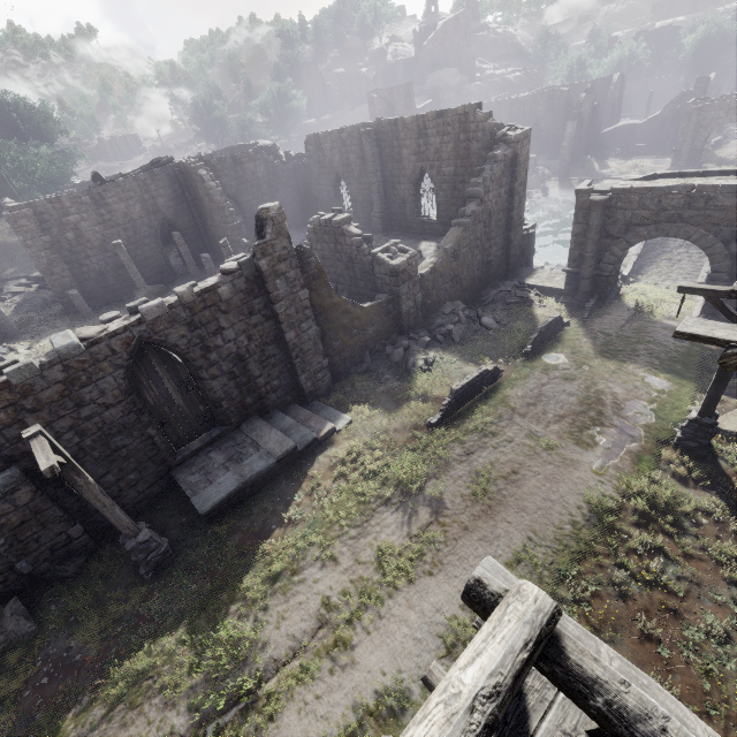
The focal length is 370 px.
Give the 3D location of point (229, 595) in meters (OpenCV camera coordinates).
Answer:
(-3.21, 5.26, 8.52)

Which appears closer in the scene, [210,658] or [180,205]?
[210,658]

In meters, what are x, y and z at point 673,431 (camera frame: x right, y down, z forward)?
(8.91, 1.84, 10.78)

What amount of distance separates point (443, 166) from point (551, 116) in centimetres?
4088

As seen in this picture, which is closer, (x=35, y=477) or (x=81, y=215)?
(x=35, y=477)

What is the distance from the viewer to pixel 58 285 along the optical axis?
2298 centimetres

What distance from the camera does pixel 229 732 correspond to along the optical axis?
257 inches

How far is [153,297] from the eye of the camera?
24484 mm

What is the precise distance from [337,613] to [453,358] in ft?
34.4

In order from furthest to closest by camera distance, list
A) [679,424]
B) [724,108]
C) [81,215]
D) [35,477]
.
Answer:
[724,108] → [81,215] → [679,424] → [35,477]

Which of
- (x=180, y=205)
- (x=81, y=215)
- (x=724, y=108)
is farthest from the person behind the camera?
(x=724, y=108)

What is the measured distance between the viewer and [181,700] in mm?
7020

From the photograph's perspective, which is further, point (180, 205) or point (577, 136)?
point (577, 136)

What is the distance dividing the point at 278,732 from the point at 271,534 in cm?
403

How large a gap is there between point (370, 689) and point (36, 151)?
44227 mm

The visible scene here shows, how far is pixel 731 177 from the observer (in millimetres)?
14703

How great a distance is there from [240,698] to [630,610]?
770cm

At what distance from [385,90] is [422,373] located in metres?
50.5

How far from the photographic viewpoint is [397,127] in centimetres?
2278

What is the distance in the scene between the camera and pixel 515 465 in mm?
10297

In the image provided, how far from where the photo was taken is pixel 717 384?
9.04 meters

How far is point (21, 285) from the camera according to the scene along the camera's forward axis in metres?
27.7

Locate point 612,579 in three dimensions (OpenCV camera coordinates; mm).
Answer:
(5138, 4458, 7773)
